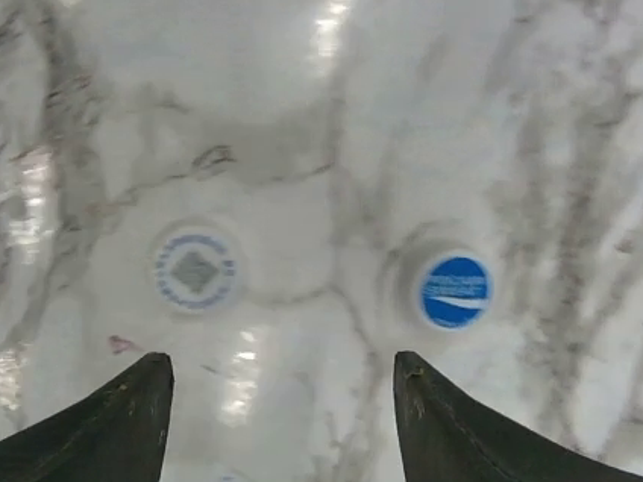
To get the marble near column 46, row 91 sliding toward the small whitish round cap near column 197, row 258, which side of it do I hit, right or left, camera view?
Left.

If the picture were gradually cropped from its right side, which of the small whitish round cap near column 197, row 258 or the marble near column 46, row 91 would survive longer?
The marble.

